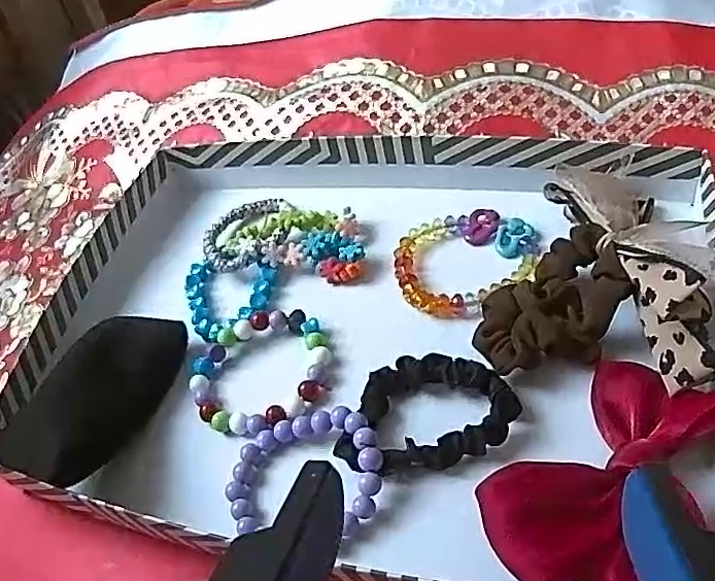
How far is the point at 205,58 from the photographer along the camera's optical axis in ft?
1.522

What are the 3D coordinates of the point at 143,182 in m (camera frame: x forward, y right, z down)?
(0.383, -0.137, -0.068)

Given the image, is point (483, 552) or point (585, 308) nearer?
point (483, 552)

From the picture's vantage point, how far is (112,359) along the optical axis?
285mm

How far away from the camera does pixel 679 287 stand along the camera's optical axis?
21.3 centimetres

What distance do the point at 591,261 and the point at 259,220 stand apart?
0.198 metres

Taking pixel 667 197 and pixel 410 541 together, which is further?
pixel 667 197

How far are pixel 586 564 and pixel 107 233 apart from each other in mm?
310

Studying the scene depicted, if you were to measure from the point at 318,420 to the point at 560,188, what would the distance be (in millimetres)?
158

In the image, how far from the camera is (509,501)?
201mm

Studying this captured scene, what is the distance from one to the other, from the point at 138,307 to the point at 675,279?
0.282 meters

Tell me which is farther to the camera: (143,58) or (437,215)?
(143,58)

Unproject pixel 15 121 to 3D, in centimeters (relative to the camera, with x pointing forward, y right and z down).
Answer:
(69.0, -43.2, -20.9)

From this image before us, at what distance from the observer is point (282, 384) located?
292 millimetres

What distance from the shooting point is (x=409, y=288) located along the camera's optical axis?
0.305 metres

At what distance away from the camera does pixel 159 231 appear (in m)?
0.390

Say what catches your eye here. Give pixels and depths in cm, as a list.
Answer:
- red velvet bow (603, 493): 19.9 cm

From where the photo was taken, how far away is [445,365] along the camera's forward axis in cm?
26.1
